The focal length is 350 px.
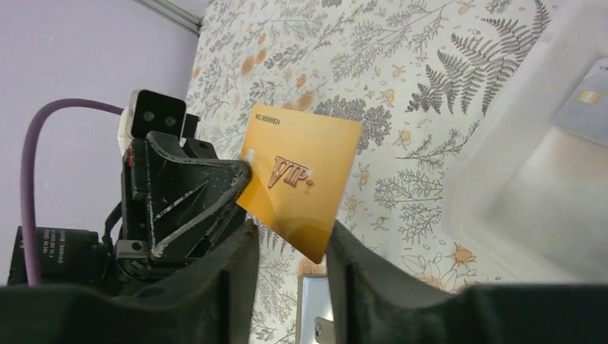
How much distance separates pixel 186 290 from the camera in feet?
0.242

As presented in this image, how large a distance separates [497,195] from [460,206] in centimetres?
4.7

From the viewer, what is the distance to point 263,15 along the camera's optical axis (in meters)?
0.659

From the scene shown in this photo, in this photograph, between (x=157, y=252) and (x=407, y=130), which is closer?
(x=157, y=252)

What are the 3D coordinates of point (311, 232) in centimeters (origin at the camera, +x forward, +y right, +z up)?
(13.4, 0.3, -2.3)

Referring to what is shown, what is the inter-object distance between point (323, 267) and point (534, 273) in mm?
208

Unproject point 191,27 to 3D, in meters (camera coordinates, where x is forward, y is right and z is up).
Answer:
(0.930, -0.297, 0.383)

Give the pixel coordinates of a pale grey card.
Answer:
(601,104)

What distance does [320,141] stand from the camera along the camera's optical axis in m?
0.138

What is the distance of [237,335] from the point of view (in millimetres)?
97

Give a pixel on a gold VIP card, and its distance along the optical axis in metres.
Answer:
(301, 180), 0.144 metres

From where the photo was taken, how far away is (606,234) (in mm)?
238

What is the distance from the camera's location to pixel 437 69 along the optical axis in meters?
0.367

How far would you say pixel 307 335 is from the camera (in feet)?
1.292

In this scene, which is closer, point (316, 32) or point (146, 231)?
point (146, 231)

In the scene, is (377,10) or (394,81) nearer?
(394,81)

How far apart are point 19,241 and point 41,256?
0.069 ft

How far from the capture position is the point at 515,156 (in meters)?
0.274

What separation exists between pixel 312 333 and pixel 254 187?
0.279m
